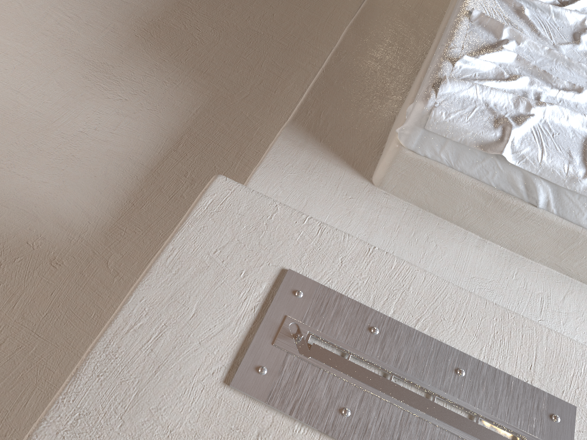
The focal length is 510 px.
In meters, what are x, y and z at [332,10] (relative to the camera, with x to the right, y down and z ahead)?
(0.21, -1.14, 2.79)

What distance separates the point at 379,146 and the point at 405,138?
1.10ft

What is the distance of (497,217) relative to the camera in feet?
5.66

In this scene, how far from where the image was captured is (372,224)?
1785 millimetres

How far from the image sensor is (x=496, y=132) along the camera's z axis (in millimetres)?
1523

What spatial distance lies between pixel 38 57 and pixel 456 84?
68.7 inches

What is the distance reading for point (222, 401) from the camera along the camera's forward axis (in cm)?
100

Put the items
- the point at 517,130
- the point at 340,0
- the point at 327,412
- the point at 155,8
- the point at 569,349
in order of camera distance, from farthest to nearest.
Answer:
the point at 340,0 → the point at 155,8 → the point at 517,130 → the point at 569,349 → the point at 327,412

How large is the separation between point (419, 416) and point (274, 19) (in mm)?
2186

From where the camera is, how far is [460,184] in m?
1.69

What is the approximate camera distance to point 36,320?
5.20 ft

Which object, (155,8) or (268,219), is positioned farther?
(155,8)

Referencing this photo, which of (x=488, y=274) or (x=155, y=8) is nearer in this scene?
(x=488, y=274)

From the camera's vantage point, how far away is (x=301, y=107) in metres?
2.04

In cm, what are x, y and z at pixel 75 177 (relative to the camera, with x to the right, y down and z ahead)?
(-81, -15, 190)

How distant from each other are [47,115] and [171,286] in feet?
4.25

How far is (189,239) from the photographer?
1184 millimetres

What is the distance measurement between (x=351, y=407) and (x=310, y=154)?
107 centimetres

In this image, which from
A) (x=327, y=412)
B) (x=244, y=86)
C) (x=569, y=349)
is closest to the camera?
(x=327, y=412)

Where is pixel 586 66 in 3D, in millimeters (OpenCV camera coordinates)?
(1013, -526, 1756)

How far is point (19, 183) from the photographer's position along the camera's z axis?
72.4 inches

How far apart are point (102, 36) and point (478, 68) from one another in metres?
1.67
